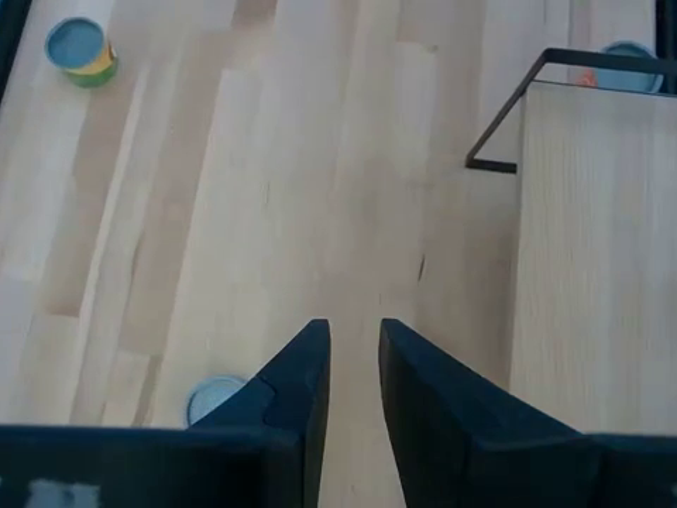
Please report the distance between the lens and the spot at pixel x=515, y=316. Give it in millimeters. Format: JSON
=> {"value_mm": 307}
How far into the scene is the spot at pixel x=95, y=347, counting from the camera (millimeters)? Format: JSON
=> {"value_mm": 432}
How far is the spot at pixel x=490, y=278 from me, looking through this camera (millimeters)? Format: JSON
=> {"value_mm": 461}
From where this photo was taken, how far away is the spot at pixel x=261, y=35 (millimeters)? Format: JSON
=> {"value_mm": 514}
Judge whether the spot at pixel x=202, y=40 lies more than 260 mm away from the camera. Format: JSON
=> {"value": true}
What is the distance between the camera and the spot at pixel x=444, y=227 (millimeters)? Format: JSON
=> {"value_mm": 471}
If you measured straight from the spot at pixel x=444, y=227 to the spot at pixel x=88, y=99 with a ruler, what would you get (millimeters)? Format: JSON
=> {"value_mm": 413}
